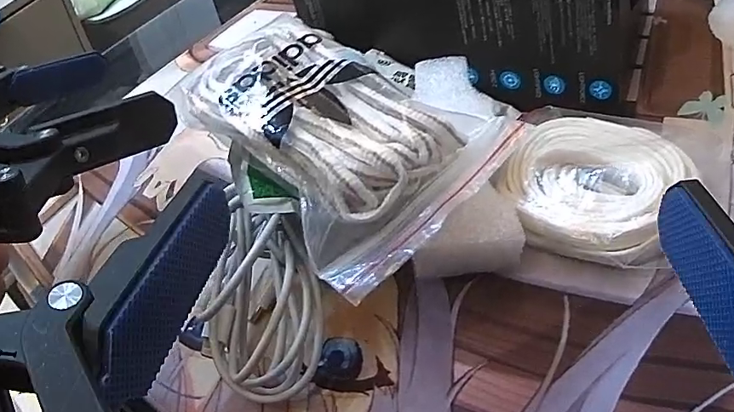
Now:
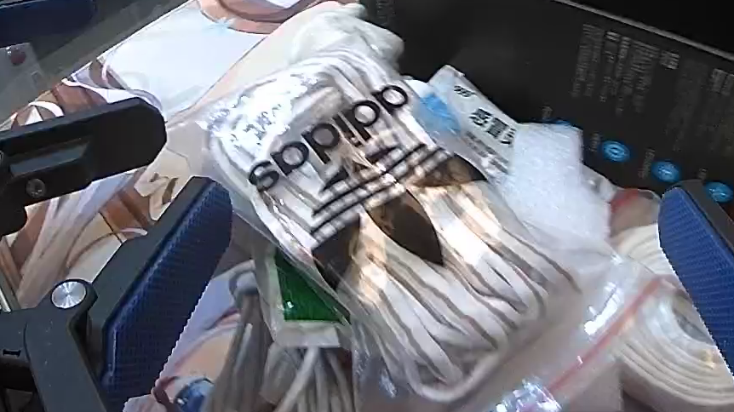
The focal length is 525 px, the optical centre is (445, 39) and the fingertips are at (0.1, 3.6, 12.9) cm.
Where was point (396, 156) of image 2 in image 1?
[314, 70]
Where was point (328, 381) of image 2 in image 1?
[294, 261]
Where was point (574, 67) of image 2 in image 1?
[458, 18]
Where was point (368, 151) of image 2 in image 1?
[295, 71]
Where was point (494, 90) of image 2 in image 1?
[409, 59]
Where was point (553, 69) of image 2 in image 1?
[445, 27]
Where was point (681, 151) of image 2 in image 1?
[558, 63]
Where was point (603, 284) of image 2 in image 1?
[482, 138]
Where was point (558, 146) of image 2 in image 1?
[448, 70]
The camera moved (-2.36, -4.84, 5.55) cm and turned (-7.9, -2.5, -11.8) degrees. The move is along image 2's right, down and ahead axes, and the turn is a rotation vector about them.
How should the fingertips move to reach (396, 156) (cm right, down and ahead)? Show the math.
In image 1: (314, 70)
Lens distortion: small
Without the rotation = (314, 70) rotated by (7.9, 2.5, 11.8) degrees = (341, -27)
Parallax in y = -27 - 156 = -183 px
Pixels from centre = -27 - 39 = -66 px
Depth = (focal length · move down - pixels from centre · move ahead) / parallax = (525 · (-4.84) - (-66) · 5.55) / (-183) = (-2541 - (-366.3)) / (-183) = -2174.7 / (-183) = 11.9 cm
Right of the camera = (x - centre x) · depth / focal length = (396 - 445) · 11.9 / 525 = -1.1 cm
Down from the camera = (y - centre y) · depth / focal length = (156 - 39) · 11.9 / 525 = 2.7 cm
From the fingertips = (right, down, depth) - fingertips = (-1.1, 2.7, 11.9) - (0.1, 3.6, 12.9) = (-1.2, -0.9, -1.0) cm
Between the fingers? maybe
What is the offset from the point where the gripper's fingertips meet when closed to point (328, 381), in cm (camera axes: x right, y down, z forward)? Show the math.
In image 1: (294, 261)
Lens distortion: too large to triangulate
Depth ≈ 12.3 cm
Right of the camera ≈ -3.3 cm
Down from the camera ≈ 9.7 cm
From the fingertips = (right, down, depth) - fingertips = (-3.3, 9.7, 12.3) - (0.1, 3.6, 12.9) = (-3.4, 6.1, -0.6) cm
Between the fingers? no
